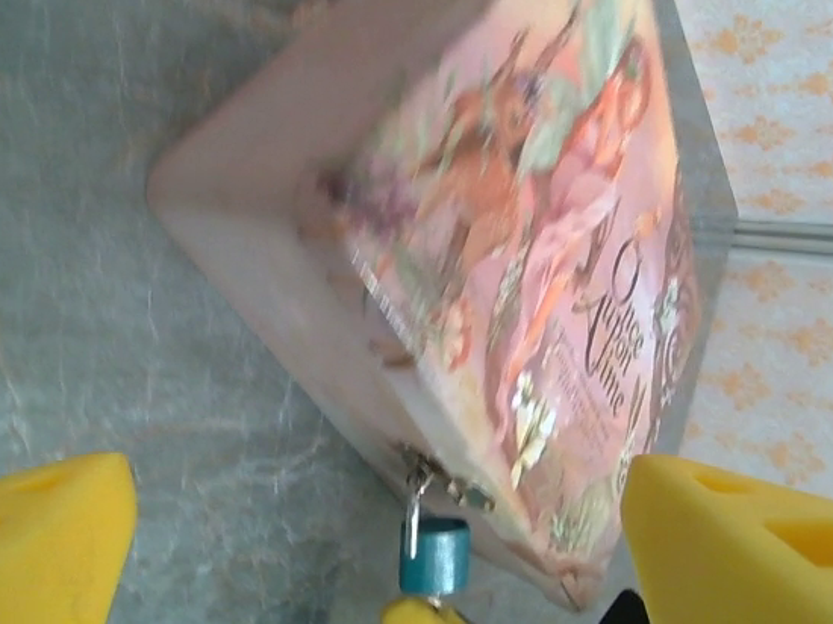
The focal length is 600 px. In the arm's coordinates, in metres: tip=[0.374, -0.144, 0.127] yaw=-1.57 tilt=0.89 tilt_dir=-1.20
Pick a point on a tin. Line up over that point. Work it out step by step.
Tin: at (499, 246)
Where the gripper would land: (78, 345)
Error right in the picture ≈ 0.081 m
Error up in the picture ≈ 0.026 m
Picture right, in the arm's axes = (cos(yaw), sin(yaw)) = (cos(-1.57), sin(-1.57)) = (0.001, -1.000)
Picture up, in the arm's axes = (-sin(yaw), cos(yaw)) = (1.000, 0.001)
Move = error right × picture right + error up × picture up = 0.081 × (0.001, -1.000) + 0.026 × (1.000, 0.001) = (0.026, -0.081) m
Target = tip + move = (0.374, -0.144) + (0.026, -0.081) = (0.400, -0.225) m
Length of the move = √(0.026² + (-0.081)²) = 0.085 m
Lined up before moving (within 0.02 m)? 0.085 ≥ 0.02, so no
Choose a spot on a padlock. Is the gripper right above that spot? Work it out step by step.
Padlock: at (433, 558)
Where the gripper would land: (78, 345)
Error right in the picture ≈ 0.090 m
Error up in the picture ≈ -0.089 m
Picture right, in the arm's axes = (cos(yaw), sin(yaw)) = (cos(-1.57), sin(-1.57)) = (0.001, -1.000)
Picture up, in the arm's axes = (-sin(yaw), cos(yaw)) = (1.000, 0.001)
Move = error right × picture right + error up × picture up = 0.090 × (0.001, -1.000) + (-0.089) × (1.000, 0.001) = (-0.089, -0.090) m
Target = tip + move = (0.374, -0.144) + (-0.089, -0.090) = (0.285, -0.234) m
Length of the move = √((-0.089)² + (-0.090)²) = 0.127 m
Lined up (within 0.02 m)? 0.127 ≥ 0.02, so no
